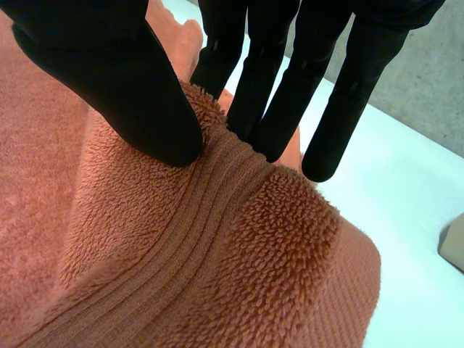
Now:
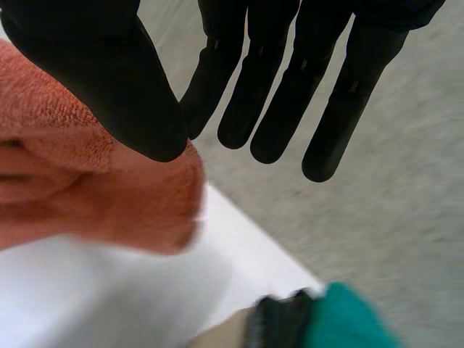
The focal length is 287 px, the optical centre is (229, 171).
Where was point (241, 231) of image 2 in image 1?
[427, 147]
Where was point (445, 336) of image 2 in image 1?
out of view
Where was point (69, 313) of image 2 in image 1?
[352, 194]
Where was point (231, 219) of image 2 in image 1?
[413, 137]
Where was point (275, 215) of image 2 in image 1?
[462, 129]
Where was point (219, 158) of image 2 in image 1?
[386, 80]
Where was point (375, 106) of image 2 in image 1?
out of view
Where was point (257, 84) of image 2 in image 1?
moved
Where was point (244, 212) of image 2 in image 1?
[420, 131]
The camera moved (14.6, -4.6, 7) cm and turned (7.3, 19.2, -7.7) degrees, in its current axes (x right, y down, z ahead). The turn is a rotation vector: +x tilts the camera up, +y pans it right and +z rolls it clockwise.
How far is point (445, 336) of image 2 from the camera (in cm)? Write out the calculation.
Same point in image 1: out of view, so can't triangulate
Depth by eye ≈ 52.5 cm
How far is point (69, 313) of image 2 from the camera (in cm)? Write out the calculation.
Same point in image 1: (352, 194)
Lens distortion: small
With the camera's turn undone = (352, 194) rotated by (-7.3, -19.2, 7.7) degrees = (244, 238)
Disparity in x = 244 − 69 = 175 px
Pixels from centre = 244 − 229 = 15 px
Depth = (focal length × move right − pixels from centre × move ahead) / disparity = (287 × 14.6 − 15 × 7) / 175 = (4190.2 − 105) / 175 = 4085.2 / 175 = 23.3 cm
